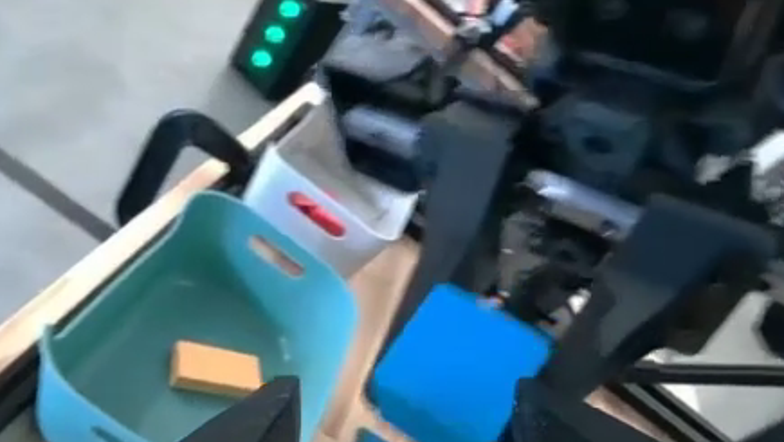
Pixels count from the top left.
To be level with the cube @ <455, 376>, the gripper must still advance 3.1 centimetres.
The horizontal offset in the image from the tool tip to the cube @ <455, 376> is 1.2 centimetres to the right.
